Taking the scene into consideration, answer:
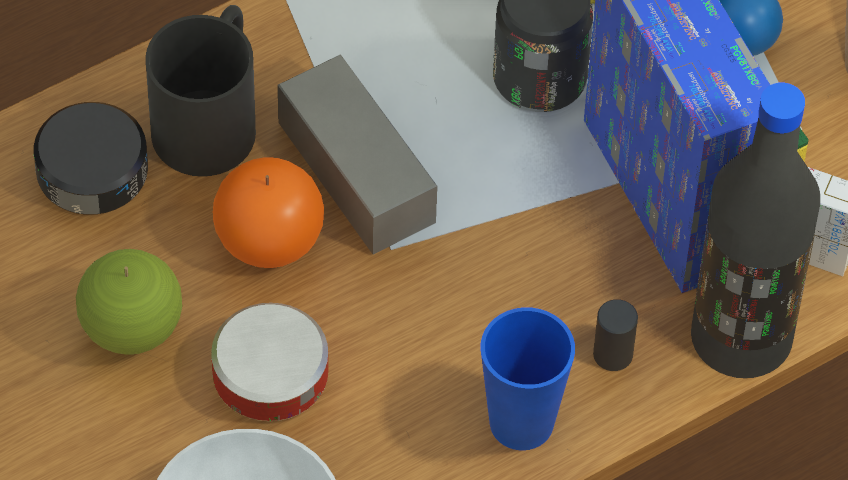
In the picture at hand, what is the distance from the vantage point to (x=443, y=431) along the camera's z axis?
2.70 metres

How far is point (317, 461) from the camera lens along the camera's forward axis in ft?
8.65

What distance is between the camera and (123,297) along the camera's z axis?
8.765ft

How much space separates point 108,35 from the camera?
12.004 ft

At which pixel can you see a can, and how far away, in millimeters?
(270, 361), 2684 millimeters

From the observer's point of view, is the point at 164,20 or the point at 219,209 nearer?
the point at 219,209

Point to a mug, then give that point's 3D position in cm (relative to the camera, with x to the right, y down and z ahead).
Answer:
[202, 93], at (-17.0, -11.3, 285.0)

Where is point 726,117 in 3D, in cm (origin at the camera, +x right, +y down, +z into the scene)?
(21.3, -8.6, 260.4)

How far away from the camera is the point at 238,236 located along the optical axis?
8.924 feet

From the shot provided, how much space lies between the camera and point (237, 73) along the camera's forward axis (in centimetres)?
281.4

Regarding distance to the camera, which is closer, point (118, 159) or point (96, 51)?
point (118, 159)

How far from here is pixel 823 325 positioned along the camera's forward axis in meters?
2.75

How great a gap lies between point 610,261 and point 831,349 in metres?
0.18

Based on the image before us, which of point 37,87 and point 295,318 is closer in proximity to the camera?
point 295,318

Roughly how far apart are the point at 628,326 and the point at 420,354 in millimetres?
160

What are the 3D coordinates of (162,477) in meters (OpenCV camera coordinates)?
(-0.185, 0.168, 2.626)

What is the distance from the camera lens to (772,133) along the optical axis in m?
2.50

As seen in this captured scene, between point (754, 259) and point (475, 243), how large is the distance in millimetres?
274

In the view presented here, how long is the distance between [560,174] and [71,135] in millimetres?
372
